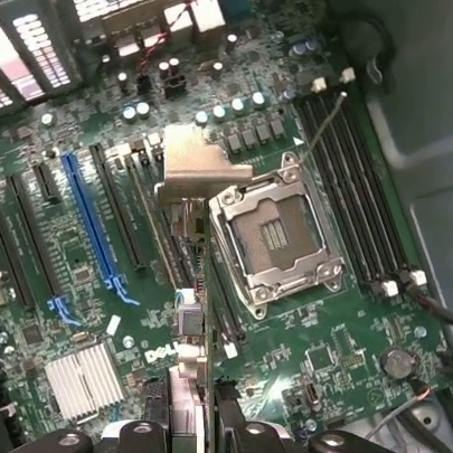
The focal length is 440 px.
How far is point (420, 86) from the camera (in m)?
0.253
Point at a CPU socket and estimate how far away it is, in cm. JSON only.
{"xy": [277, 235], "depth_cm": 30.1}
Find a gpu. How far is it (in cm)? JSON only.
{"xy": [191, 319], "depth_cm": 14.9}
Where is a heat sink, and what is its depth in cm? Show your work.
Pixel: (81, 380)
Opposite edges: (72, 352), (95, 412)
Span in the image = √((95 - 72)² + (412 - 352)²) = 64 px
Physical span ≈ 4.4 cm
Distance = focal length × physical span / span in the image = 440 × 4.4 / 64 = 30.3 cm
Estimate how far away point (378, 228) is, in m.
0.299
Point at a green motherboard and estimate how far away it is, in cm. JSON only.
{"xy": [334, 352], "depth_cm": 30.5}
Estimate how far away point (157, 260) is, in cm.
30.3
